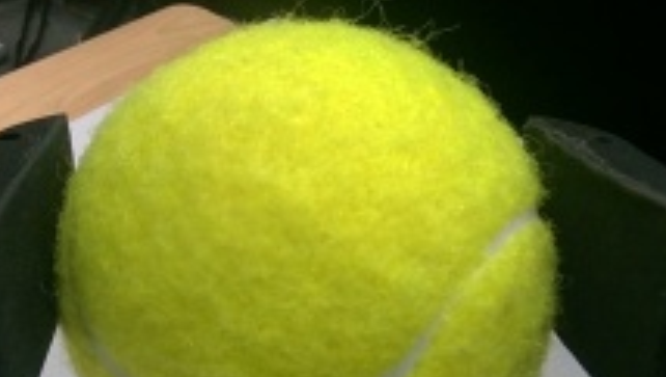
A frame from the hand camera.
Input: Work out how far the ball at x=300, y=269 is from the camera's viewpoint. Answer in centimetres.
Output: 7.6 cm
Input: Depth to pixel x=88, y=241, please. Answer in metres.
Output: 0.086 m
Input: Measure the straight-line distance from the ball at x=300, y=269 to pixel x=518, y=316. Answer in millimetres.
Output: 30 mm
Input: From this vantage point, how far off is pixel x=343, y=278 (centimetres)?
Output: 7.7 cm
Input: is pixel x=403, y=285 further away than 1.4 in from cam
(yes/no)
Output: yes
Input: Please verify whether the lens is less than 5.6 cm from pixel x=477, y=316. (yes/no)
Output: no
